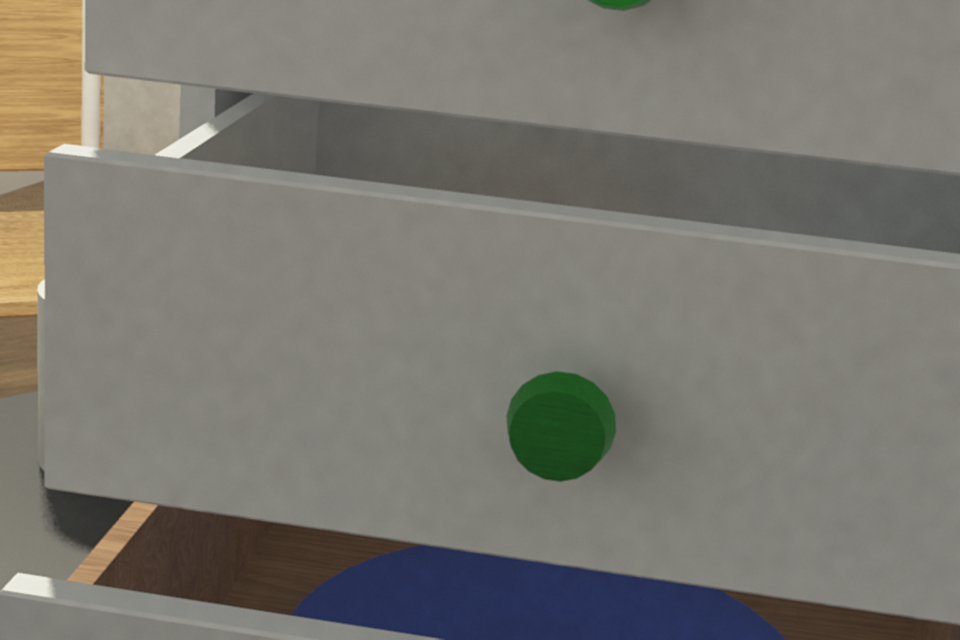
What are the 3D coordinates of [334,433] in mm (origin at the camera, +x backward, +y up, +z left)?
(-446, -31, 39)

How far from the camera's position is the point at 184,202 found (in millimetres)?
432

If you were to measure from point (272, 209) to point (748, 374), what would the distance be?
0.13 m

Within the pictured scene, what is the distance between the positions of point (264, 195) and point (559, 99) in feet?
0.27

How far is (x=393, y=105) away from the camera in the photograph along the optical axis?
444 millimetres

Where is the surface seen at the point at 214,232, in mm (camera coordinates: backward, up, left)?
(-433, 23, 70)

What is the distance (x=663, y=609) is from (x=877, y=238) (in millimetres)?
173

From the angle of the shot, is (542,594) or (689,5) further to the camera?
(542,594)

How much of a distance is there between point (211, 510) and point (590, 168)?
0.28 meters

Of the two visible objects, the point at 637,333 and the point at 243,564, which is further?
the point at 243,564

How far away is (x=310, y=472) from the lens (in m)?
0.45

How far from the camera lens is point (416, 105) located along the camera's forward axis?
0.44 metres

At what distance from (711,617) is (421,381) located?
0.803 ft

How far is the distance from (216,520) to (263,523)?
0.246 ft

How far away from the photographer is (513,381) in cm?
43.3

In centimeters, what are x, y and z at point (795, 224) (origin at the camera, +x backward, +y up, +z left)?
(-67.1, 3.9, -12.9)

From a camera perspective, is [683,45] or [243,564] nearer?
[683,45]

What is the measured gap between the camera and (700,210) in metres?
0.68

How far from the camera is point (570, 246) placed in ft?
1.38

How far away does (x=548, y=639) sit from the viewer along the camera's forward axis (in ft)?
2.05

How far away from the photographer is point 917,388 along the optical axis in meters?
0.42
